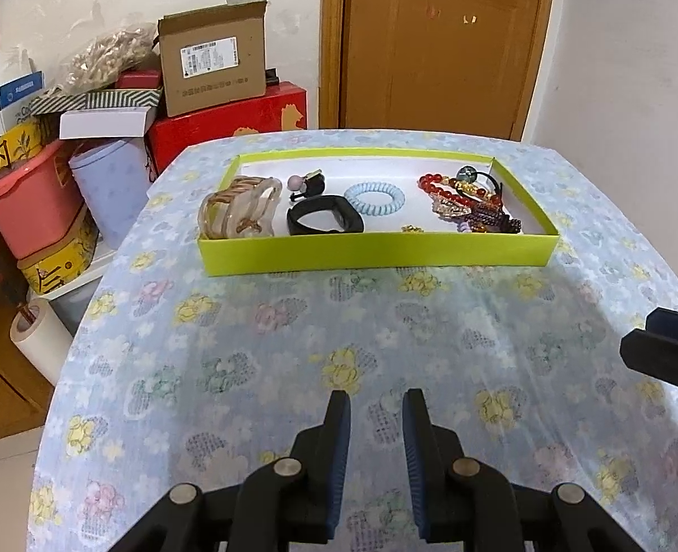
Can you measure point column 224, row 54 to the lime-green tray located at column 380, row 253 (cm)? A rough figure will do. Around 71 cm
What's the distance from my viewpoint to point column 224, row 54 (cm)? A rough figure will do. Around 65 cm
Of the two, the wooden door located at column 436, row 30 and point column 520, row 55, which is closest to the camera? The wooden door located at column 436, row 30
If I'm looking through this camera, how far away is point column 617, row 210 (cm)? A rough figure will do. Around 35 cm
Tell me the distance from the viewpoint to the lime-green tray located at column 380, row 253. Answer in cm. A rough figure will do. Around 24 cm
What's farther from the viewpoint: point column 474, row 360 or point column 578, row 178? Point column 578, row 178
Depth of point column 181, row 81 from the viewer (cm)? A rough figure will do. Around 64 cm
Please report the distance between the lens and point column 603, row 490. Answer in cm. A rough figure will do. Around 12 cm
